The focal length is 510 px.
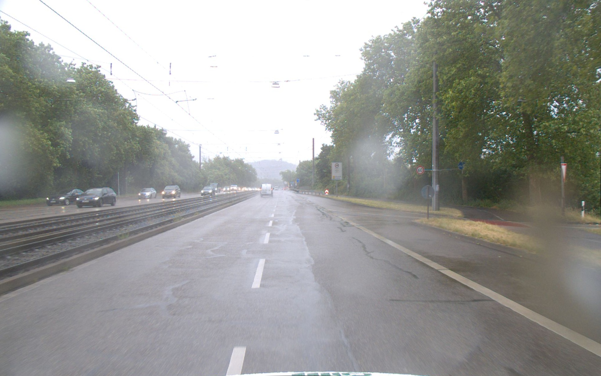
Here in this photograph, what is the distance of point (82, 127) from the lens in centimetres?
6119

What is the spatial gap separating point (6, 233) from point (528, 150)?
2838 cm

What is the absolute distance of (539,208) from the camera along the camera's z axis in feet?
103

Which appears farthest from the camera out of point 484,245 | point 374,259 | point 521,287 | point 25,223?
point 25,223

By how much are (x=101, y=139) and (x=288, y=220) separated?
51.5 metres

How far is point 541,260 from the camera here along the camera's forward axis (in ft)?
35.3

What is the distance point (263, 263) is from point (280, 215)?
53.8 ft

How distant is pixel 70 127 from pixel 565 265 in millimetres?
54691

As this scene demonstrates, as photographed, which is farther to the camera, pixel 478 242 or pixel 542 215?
pixel 542 215

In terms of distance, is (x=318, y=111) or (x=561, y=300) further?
(x=318, y=111)

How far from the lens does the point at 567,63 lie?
18676 millimetres

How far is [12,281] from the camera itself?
7226 millimetres

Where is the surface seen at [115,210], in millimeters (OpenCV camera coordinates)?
(-11641, 1464, 30927)

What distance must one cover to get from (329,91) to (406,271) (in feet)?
231

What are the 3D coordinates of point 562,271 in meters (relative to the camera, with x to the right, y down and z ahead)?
(4.75, 1.52, 9.33)

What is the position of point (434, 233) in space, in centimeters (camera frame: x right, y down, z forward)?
(433, 154, 1687)

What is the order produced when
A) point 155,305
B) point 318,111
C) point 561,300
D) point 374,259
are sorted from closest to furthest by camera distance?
point 155,305 < point 561,300 < point 374,259 < point 318,111

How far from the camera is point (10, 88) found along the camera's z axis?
45.6m

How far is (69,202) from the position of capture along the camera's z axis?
46.3 meters

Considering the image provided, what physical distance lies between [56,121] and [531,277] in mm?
53929

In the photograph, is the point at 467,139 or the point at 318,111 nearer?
the point at 467,139

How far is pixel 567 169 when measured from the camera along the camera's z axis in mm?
30925

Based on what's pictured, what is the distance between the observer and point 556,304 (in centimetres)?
669
